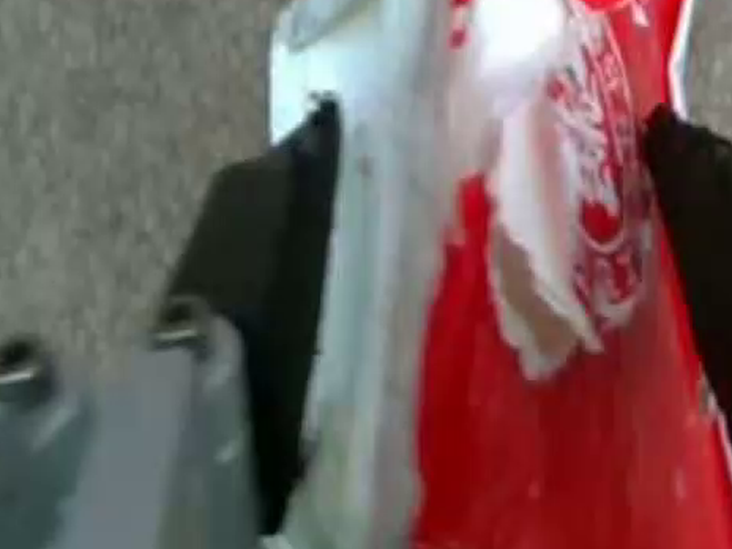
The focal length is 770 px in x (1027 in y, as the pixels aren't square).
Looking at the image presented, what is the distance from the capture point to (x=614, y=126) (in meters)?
0.12

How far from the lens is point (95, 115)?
0.14 m

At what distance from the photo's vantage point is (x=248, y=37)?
0.482 ft

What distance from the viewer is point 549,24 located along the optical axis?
12.1cm

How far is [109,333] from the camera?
143 millimetres

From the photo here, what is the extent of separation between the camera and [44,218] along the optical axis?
0.14 meters

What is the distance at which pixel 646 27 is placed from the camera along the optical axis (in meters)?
0.13

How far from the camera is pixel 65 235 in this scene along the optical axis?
0.14 m

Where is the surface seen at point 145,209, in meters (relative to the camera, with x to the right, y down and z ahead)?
(-0.040, -0.009, 0.144)

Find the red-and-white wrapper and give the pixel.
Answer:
(529, 119)

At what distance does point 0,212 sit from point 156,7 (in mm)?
39

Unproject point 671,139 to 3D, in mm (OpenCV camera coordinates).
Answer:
(48, -16, 116)
